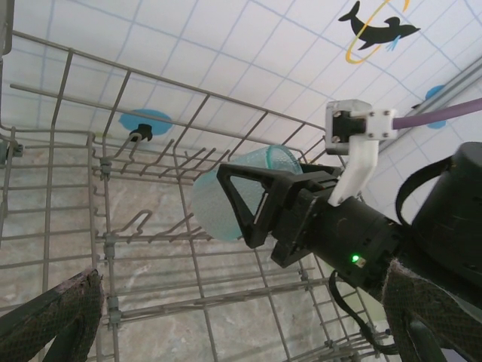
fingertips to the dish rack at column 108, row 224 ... 32 cm
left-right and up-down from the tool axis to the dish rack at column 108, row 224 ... left: 17 cm; down: 14 cm
